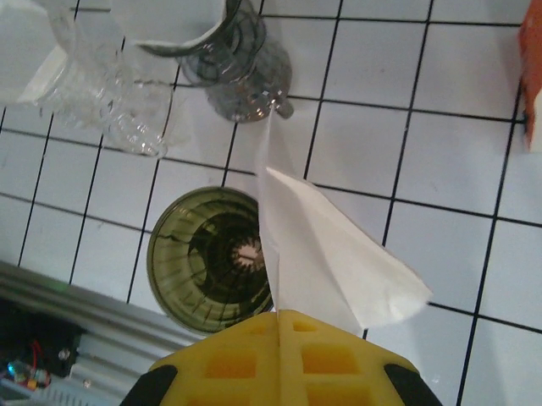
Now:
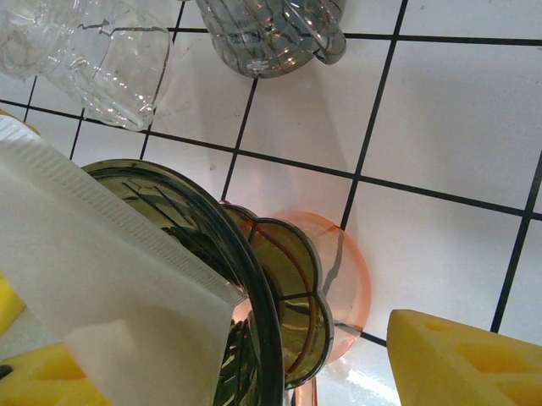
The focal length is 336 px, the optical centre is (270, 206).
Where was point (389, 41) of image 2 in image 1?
[318, 102]
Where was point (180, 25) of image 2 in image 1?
[178, 82]
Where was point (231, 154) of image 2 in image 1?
[223, 170]
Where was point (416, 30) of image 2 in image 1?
[332, 96]
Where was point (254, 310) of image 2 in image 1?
moved
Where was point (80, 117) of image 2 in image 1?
[100, 146]
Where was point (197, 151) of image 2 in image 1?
[198, 170]
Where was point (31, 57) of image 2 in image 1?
[99, 117]
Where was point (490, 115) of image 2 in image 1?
[373, 146]
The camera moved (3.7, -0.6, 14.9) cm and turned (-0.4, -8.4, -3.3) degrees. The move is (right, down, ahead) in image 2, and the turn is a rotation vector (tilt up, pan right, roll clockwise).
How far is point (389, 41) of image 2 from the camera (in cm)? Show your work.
Match in image 1: (318, 102)
Lens distortion: small
Without the rotation = (318, 102) rotated by (0.4, 8.4, 3.3) degrees = (376, 100)
Parallax in y = 100 - 41 = 59 px
Pixels from centre = 100 - 206 = -106 px
Depth = (focal length · move down - pixels from centre · move ahead) / parallax = (336 · (-0.6) - (-106) · 14.9) / 59 = (-201.6 - (-1579.4)) / 59 = 1377.8 / 59 = 23.4 cm
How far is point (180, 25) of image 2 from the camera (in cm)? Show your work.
Match in image 1: (178, 82)
Lens distortion: small
Without the rotation = (178, 82) rotated by (0.4, 8.4, 3.3) degrees = (236, 79)
Parallax in x = 236 - 180 = 56 px
Pixels from centre = 236 - 270 = -34 px
Depth = (focal length · move right - pixels from centre · move ahead) / parallax = (336 · 3.7 - (-34) · 14.9) / 56 = (1243.2 - (-506.6)) / 56 = 1749.8 / 56 = 31.2 cm
